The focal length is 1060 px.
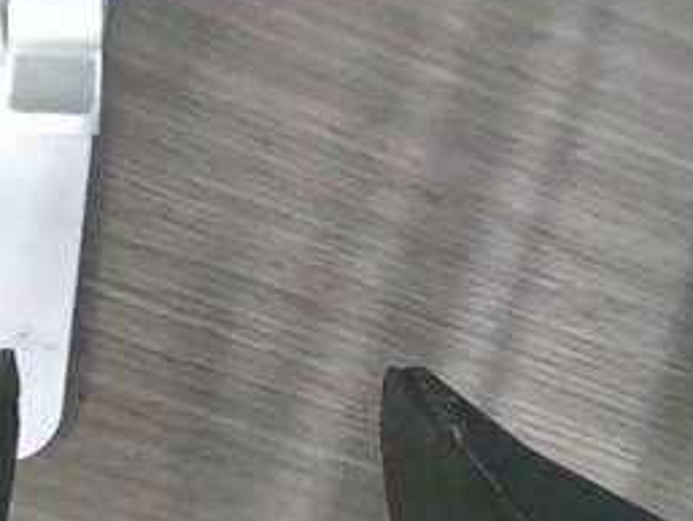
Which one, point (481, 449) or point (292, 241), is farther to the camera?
point (292, 241)

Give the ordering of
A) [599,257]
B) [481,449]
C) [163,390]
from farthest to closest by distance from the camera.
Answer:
[599,257]
[163,390]
[481,449]

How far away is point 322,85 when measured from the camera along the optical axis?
8.65 inches

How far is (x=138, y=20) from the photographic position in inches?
8.33

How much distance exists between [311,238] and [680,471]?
0.093 meters

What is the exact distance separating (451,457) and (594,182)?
0.137 m

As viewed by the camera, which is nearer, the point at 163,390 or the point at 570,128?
the point at 163,390

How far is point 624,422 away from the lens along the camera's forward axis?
0.754ft

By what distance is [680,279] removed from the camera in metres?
0.235

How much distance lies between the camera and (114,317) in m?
0.207

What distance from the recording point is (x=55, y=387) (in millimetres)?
196

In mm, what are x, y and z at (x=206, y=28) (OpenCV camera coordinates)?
(-29, -48, 215)

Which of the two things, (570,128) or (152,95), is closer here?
(152,95)

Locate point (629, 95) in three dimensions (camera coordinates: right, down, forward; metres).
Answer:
(0.060, -0.035, 0.235)

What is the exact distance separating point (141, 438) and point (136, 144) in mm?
59

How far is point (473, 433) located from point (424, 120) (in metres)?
0.120

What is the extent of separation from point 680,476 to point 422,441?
13.0cm

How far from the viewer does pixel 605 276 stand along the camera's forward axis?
0.231 meters

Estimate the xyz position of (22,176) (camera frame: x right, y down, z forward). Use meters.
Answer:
(-0.062, -0.016, 0.197)

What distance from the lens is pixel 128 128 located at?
21.0 centimetres

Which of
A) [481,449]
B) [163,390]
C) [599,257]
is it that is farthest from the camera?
[599,257]

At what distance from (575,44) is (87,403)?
12.7cm

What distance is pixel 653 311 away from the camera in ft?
0.765
